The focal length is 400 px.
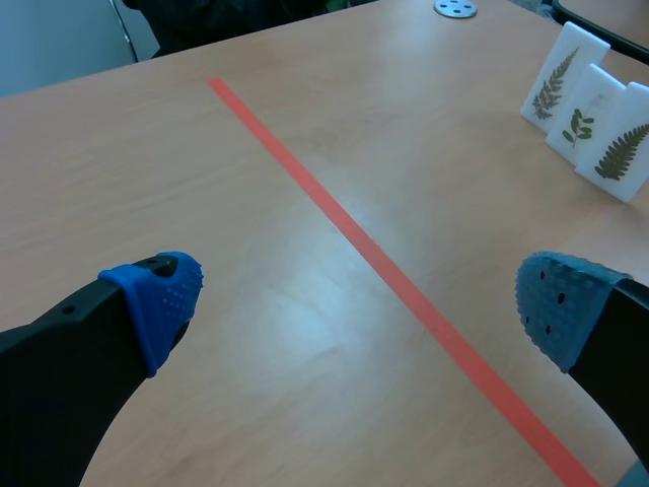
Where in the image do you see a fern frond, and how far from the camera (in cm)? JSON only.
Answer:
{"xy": [622, 152], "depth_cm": 39.8}

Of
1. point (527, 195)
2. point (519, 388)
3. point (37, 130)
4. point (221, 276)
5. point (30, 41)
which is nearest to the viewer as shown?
point (519, 388)

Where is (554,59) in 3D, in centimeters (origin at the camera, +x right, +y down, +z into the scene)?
(25.8, -21.9, 45.0)

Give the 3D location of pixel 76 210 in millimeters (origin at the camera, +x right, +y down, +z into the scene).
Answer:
(-245, -40, 385)

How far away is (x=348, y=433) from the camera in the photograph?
27.3cm

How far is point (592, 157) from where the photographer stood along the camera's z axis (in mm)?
421

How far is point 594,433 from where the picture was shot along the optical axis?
27.6cm

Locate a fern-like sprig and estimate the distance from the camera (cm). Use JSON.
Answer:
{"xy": [557, 81], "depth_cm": 45.2}

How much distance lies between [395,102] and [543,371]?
1.147 ft

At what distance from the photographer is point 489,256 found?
36.4 centimetres

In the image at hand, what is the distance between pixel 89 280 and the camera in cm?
34.0

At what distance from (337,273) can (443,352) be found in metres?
0.11

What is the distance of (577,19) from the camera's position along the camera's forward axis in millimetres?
701

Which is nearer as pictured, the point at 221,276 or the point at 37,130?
the point at 221,276

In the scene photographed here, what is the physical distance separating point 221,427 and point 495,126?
436mm

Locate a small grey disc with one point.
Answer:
[455, 7]

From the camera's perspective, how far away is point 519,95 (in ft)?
1.69

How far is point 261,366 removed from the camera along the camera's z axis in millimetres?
300

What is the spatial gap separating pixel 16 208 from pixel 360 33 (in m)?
0.50

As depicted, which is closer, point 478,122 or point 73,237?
point 73,237
